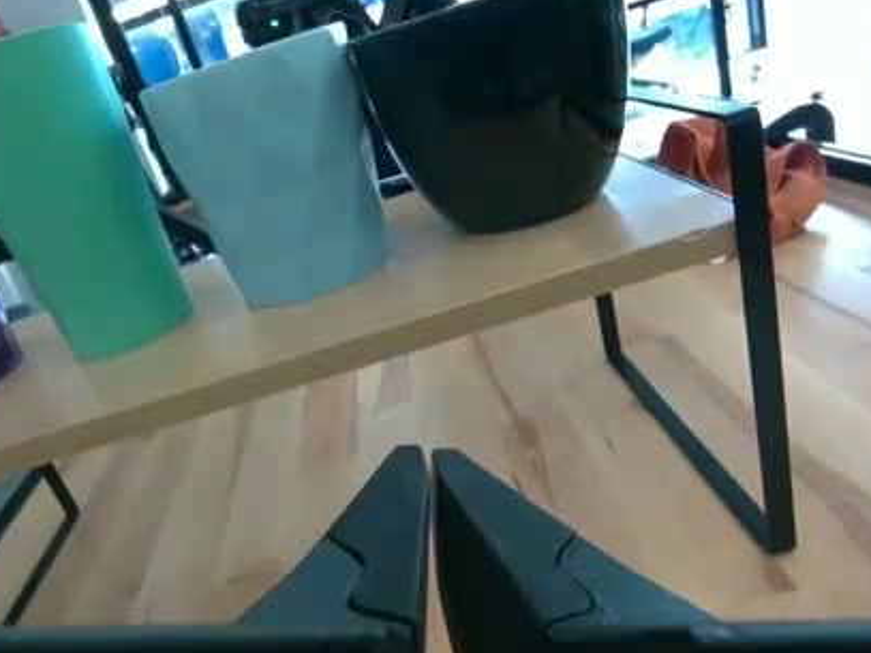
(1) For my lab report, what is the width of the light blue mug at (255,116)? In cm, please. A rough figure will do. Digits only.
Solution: 7
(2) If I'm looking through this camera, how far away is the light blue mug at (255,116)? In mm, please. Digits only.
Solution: 252
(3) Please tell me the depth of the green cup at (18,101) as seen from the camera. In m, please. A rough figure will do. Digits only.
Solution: 0.26
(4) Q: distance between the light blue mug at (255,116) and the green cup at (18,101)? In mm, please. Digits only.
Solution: 90
